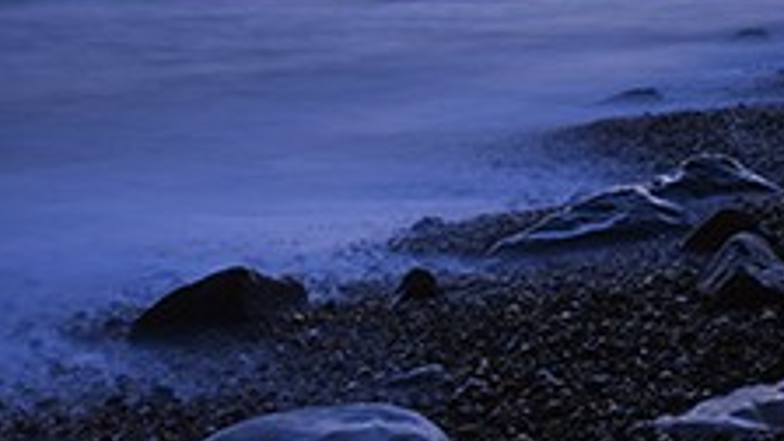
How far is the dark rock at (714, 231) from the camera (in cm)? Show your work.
Edges: (682, 251), (751, 212)
Real size ≈ 36.3 cm
Size in the image = sqrt((751 - 682)^2 + (251 - 212)^2) = 79 px
Focal length ≈ 1450 px
Distance from the camera = focal length * real size / size in the image = 1450 * 36.3 / 79 = 666.3 cm
